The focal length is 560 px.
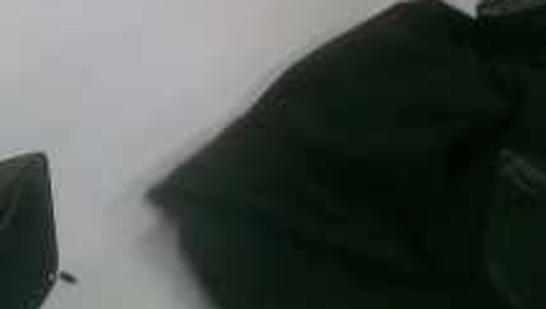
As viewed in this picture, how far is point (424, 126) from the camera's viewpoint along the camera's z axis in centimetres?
24.7

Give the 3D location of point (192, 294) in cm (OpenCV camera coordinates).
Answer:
(-2.7, 4.7, 18.5)

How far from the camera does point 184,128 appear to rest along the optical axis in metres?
0.227

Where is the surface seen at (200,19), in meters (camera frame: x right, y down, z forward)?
(-0.036, -0.067, 0.271)

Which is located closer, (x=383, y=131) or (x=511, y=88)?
(x=383, y=131)

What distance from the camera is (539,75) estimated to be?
0.914 ft

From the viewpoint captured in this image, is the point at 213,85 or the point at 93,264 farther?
the point at 213,85

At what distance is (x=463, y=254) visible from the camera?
225 mm

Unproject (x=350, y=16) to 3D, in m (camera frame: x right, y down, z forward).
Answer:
(0.041, -0.075, 0.306)

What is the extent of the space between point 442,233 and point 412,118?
0.052m

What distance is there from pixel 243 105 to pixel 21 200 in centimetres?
16.5

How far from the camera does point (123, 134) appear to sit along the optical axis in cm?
21.6

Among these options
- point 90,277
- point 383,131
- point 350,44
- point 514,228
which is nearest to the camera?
point 514,228

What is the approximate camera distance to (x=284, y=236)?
0.205 m

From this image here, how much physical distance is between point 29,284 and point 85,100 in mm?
149

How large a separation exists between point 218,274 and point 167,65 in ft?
0.335

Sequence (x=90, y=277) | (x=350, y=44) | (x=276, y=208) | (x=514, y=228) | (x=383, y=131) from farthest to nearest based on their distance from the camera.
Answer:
(x=350, y=44), (x=383, y=131), (x=276, y=208), (x=90, y=277), (x=514, y=228)

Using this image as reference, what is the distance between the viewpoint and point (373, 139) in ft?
0.764

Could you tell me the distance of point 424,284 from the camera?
213 mm

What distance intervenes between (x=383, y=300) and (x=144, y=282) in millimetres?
85

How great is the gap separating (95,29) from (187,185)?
0.093 metres

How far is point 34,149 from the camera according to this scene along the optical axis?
20.0cm

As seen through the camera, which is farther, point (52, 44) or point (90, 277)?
point (52, 44)
